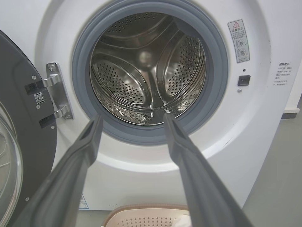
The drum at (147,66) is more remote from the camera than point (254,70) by 37.1 cm.
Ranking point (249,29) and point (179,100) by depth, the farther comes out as point (179,100).
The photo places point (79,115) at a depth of 38.1 cm.
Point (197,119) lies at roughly 39.2 cm from the camera.
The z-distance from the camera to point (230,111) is 38.6 cm.
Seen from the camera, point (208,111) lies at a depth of 38.1 cm.
